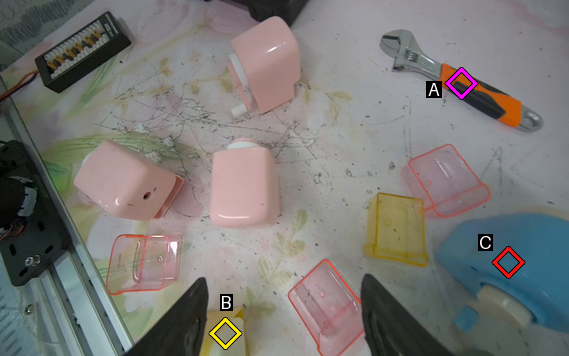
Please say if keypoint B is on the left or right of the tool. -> left
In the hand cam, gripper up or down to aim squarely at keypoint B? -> down
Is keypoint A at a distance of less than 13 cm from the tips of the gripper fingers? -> no
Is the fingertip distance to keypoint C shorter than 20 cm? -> yes
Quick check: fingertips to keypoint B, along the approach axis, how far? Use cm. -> 2.4 cm
